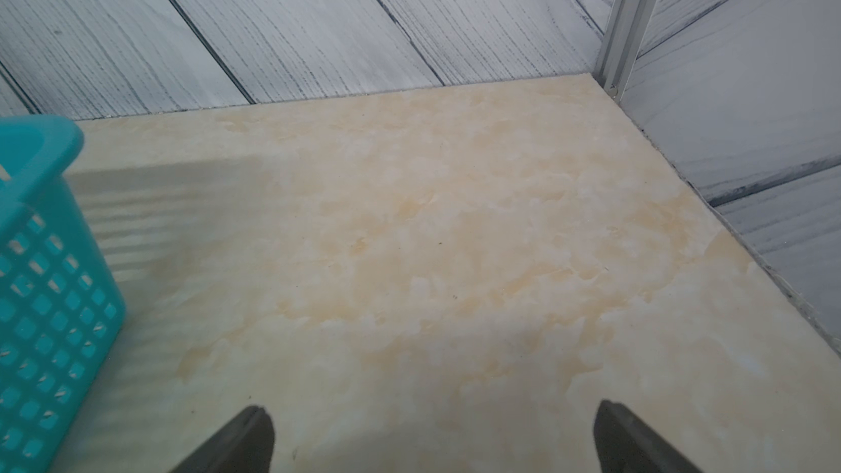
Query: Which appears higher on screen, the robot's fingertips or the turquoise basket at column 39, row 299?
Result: the turquoise basket at column 39, row 299
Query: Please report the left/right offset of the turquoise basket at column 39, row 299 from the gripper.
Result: 0.17 m to the left
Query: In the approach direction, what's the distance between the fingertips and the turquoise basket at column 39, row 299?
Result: ~0.05 m
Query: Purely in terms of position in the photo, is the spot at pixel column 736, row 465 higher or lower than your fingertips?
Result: lower
